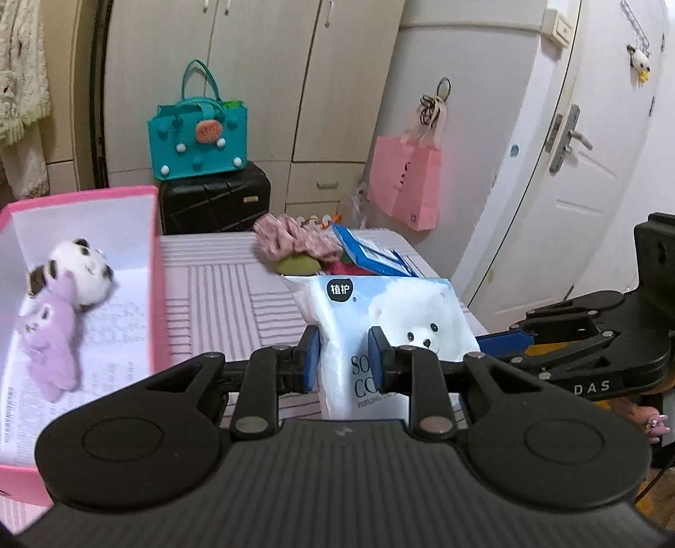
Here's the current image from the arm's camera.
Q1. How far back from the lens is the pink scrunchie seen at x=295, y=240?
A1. 35.4 centimetres

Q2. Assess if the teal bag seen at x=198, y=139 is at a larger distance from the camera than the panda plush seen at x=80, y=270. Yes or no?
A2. yes

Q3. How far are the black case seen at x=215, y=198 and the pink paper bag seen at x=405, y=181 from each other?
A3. 60.7 centimetres

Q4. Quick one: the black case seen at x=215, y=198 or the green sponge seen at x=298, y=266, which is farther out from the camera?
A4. the black case

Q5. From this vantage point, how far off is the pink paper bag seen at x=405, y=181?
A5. 100.7 centimetres

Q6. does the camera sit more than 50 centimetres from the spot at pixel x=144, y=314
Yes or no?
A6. no

